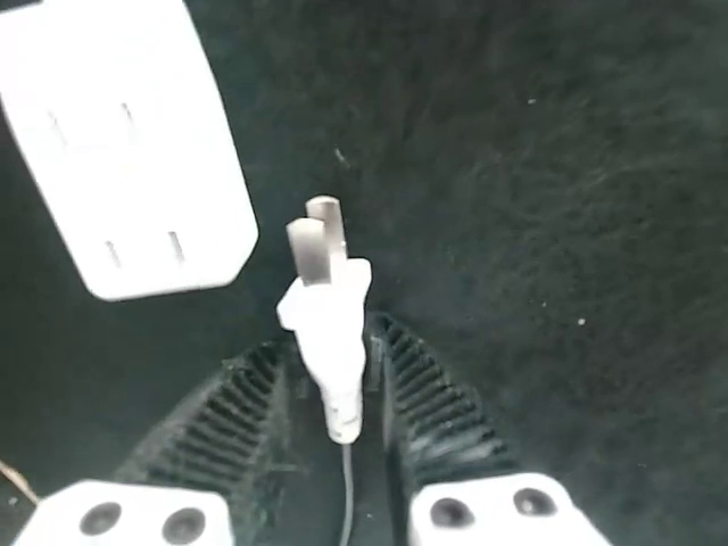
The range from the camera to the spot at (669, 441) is 12.8 cm.
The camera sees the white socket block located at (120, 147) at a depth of 8.1 cm.
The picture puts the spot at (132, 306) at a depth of 11.5 cm.
